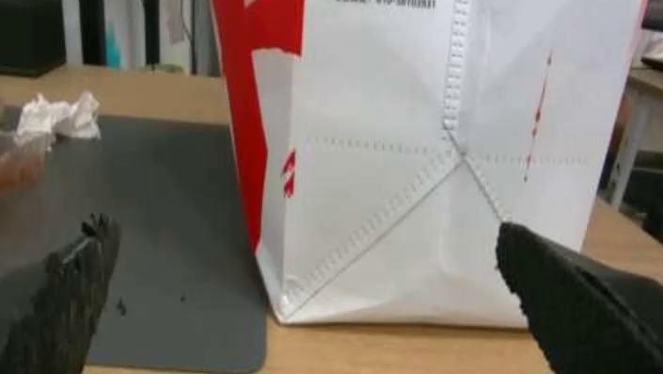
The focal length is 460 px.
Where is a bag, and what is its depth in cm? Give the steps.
Pixel: (439, 104)
Edge pixels: (230, 112), (616, 112)
Size in the image = 616 - 230 = 386 px
Physical size: about 24.1 cm
Distance = focal length * physical size / size in the image = 460 * 24.1 / 386 = 28.7 cm
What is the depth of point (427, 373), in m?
0.289
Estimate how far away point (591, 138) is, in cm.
27.6
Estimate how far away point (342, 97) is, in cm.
27.1
